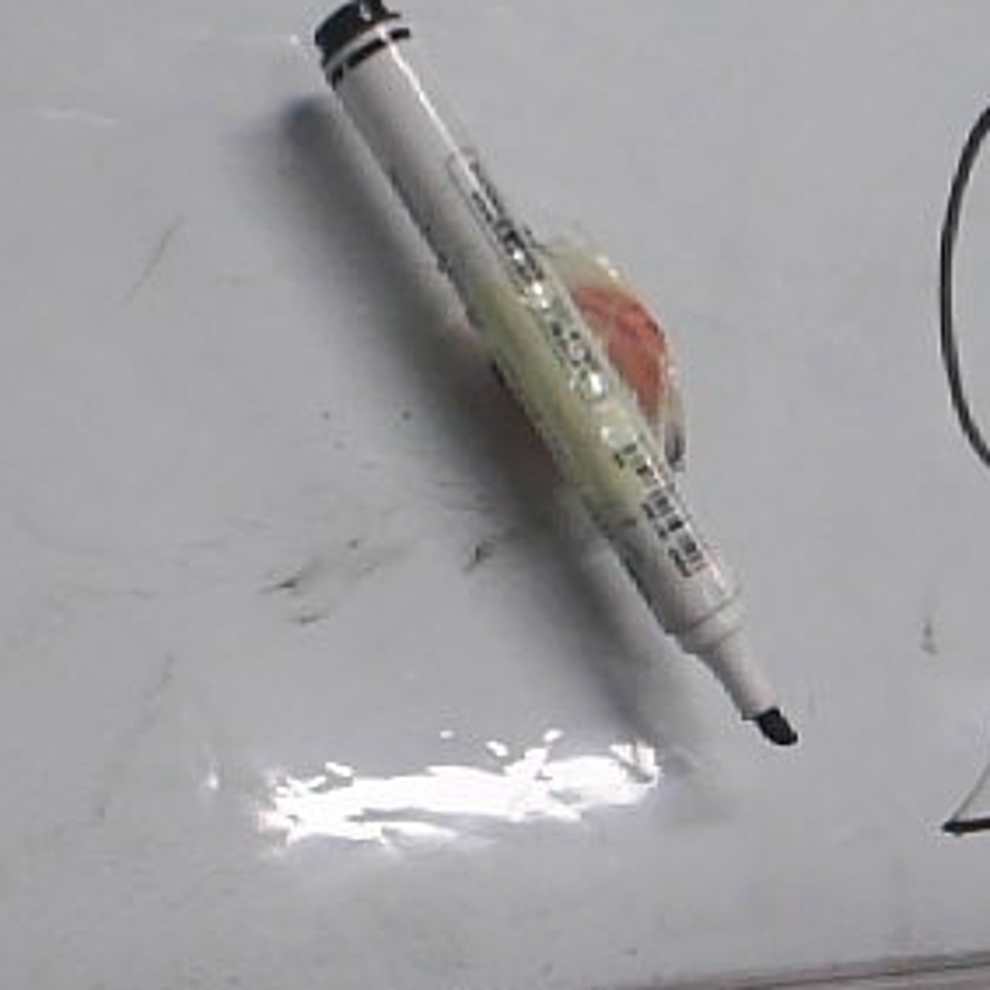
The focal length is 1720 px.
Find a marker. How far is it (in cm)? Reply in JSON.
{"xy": [515, 299], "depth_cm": 27.1}
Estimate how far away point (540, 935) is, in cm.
29.0
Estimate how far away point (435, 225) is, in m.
0.270
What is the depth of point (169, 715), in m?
0.272
